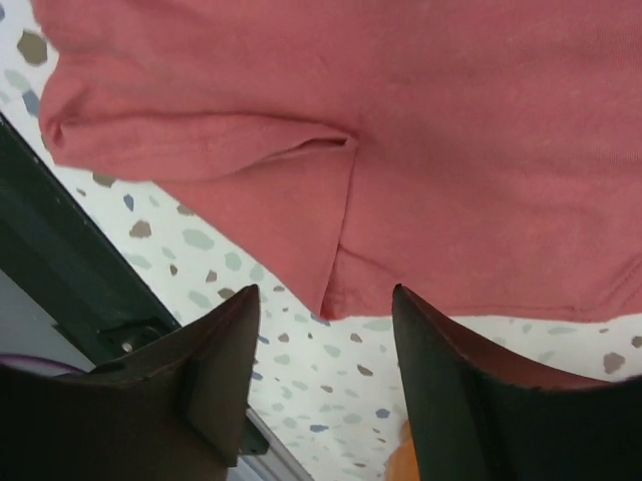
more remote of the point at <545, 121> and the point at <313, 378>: the point at <313, 378>
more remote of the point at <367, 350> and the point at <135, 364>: the point at <367, 350>
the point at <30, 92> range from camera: 8.3 inches
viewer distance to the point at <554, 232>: 7.9 inches
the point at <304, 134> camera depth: 7.7 inches
